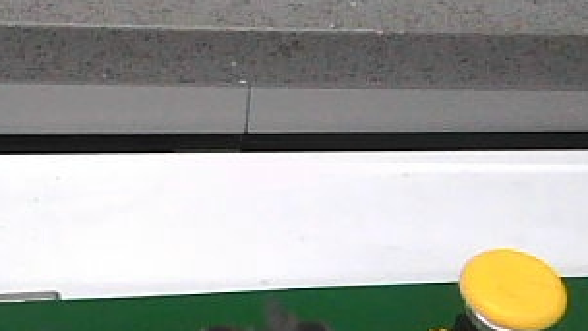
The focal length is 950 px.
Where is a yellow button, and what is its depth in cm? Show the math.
Position in the image: (509, 285)
Edges: (465, 266), (562, 314)
Span in pixels = sqrt((562 - 465)**2 + (314 - 266)**2) = 108 px
Actual span ~ 3.8 cm
Depth = focal length * actual span / span in pixels = 950 * 3.8 / 108 = 33.4 cm
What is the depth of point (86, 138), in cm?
61.3
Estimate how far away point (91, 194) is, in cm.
57.8
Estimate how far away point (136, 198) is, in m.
0.579
